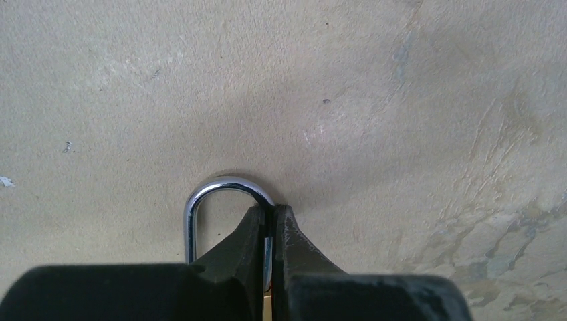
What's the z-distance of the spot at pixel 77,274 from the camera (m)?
About 0.033 m

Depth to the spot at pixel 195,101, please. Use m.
About 0.123 m

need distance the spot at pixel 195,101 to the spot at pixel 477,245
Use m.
About 0.179 m

